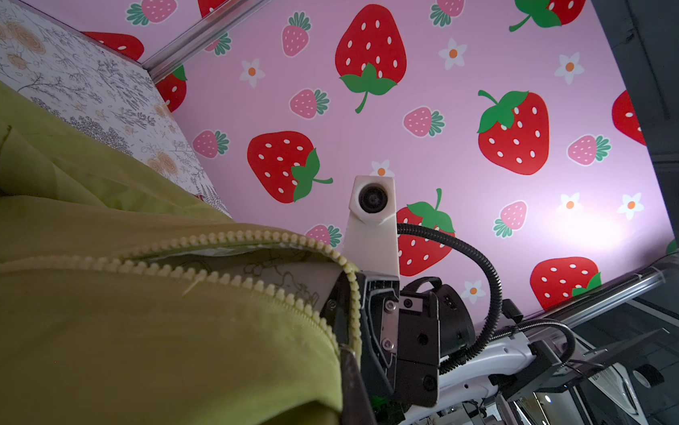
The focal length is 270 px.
1. In terms of distance to the camera, which is greater: pixel x=117, y=32 or pixel x=494, y=213?
pixel x=494, y=213
2. In terms of distance to the camera, which is greater: pixel x=632, y=183 or pixel x=99, y=5?
pixel x=632, y=183
3. In terms of distance to the camera, which is greater: pixel x=632, y=293 or pixel x=369, y=420?
pixel x=632, y=293
4. Pixel x=369, y=420 and pixel x=117, y=32: distance in mm?
749 millimetres
